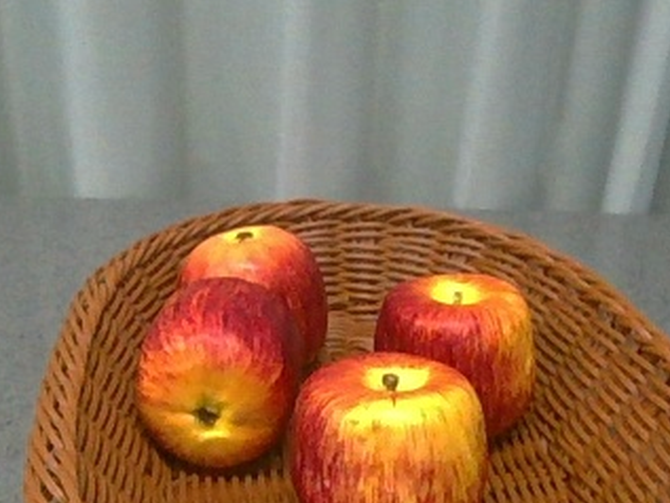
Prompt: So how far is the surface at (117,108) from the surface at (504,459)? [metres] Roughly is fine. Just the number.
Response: 0.43

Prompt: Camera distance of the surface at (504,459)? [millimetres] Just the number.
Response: 351

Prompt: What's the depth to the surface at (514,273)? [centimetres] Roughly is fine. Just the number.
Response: 43

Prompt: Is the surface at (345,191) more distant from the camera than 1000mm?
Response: no

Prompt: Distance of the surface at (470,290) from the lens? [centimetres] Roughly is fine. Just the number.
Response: 35

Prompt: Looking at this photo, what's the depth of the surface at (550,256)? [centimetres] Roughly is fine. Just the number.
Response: 42

